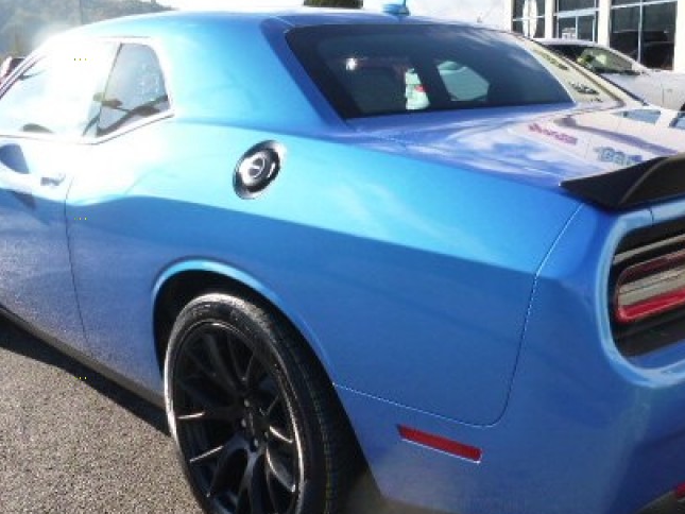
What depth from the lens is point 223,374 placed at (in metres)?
2.27

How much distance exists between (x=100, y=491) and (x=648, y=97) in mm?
8628

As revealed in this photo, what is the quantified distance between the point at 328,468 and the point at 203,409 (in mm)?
564

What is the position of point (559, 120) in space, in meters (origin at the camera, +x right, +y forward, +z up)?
(0.67, 2.45, 0.42)

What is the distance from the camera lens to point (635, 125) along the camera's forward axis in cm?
239

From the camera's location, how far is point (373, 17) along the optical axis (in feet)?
9.63

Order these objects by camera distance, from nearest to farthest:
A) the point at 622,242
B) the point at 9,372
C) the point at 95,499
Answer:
1. the point at 622,242
2. the point at 95,499
3. the point at 9,372

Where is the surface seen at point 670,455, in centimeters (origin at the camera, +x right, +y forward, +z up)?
(67, 161, -41)

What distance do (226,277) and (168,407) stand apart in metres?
0.54

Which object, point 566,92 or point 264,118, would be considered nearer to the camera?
point 264,118

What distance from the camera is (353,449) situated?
2.01 metres

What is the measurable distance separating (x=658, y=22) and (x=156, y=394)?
1655 centimetres

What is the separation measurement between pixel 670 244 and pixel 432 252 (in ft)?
1.68

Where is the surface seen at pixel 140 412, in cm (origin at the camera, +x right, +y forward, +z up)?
(-80, 329, -62)

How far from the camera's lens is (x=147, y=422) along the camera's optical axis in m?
3.21

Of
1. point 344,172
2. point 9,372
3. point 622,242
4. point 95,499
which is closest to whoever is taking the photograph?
point 622,242

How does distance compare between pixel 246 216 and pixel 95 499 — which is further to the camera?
pixel 95 499

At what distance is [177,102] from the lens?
2.54m

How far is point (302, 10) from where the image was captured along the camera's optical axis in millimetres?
2890

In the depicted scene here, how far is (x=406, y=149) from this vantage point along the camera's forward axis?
6.36ft

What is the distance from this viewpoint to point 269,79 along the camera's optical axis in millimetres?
2350

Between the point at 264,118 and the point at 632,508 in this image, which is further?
the point at 264,118

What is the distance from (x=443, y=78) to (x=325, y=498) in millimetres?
1453
